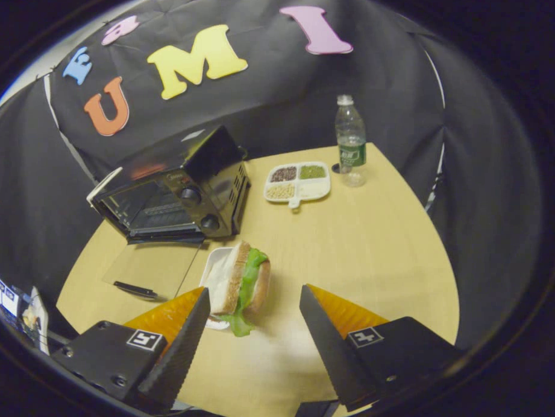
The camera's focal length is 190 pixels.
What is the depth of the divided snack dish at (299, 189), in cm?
46.1
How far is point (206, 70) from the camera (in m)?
0.471
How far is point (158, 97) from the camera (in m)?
0.549
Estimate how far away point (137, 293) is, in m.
0.292
